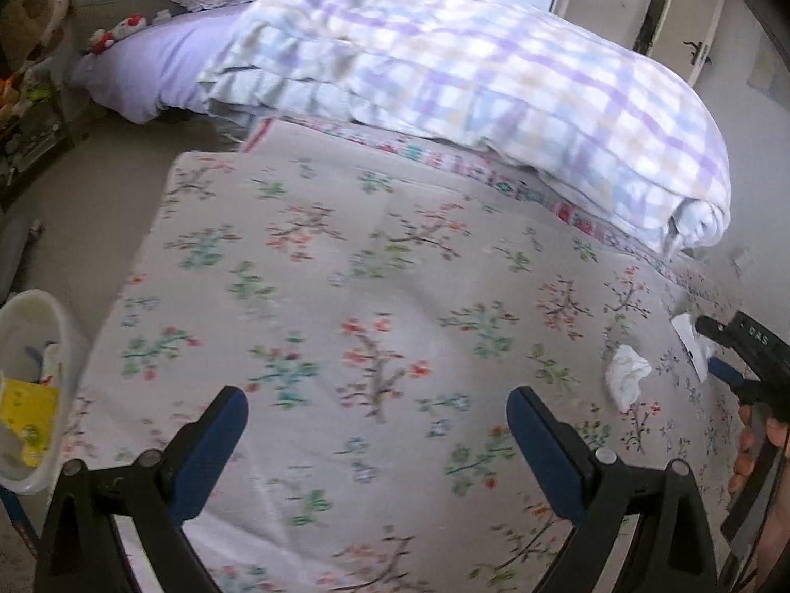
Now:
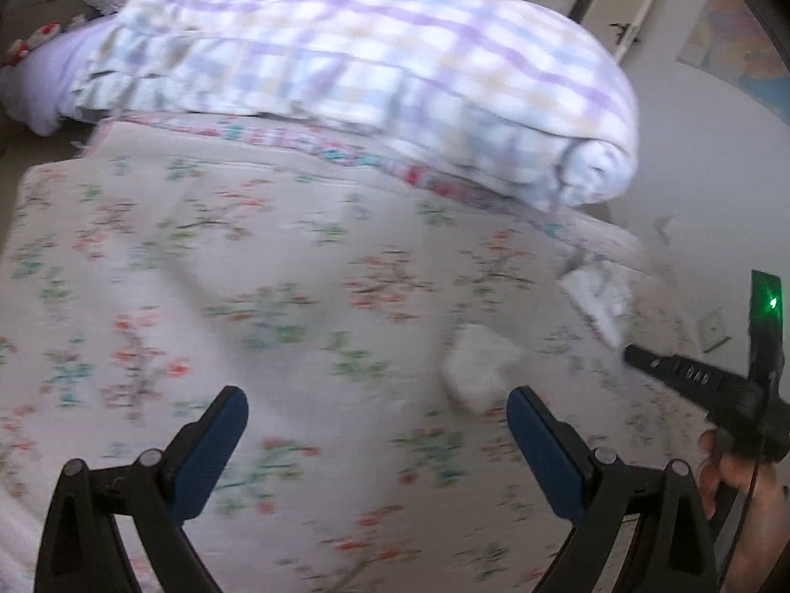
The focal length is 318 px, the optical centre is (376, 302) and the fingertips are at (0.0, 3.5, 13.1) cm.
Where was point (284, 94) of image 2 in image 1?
[470, 128]
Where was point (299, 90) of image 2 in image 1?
[488, 128]
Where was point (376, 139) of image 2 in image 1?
[541, 179]
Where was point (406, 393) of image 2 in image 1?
[579, 393]
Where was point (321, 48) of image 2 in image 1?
[501, 91]
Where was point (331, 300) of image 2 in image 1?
[528, 318]
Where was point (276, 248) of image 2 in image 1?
[482, 270]
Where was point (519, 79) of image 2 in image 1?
[652, 142]
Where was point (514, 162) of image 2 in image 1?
[644, 212]
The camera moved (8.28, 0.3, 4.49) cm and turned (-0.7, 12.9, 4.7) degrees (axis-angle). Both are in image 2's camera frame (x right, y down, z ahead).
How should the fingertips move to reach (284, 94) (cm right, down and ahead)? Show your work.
Match in image 1: (470, 128)
Lens distortion: too large to triangulate
Estimated depth ~ 19.8 cm
Right of the camera ~ -7.0 cm
Down from the camera ~ -15.9 cm
Offset = (right, down, depth) - fingertips = (-7.0, -15.9, 19.8) - (0.0, 3.5, 13.1) = (-7.0, -19.4, 6.7) cm
Between the fingers? no
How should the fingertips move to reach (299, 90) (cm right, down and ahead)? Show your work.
Match in image 1: (488, 128)
Lens distortion: too large to triangulate
Estimated depth ~ 19.0 cm
Right of the camera ~ -5.7 cm
Down from the camera ~ -15.6 cm
Offset = (right, down, depth) - fingertips = (-5.7, -15.6, 19.0) - (0.0, 3.5, 13.1) = (-5.7, -19.1, 5.9) cm
Between the fingers? no
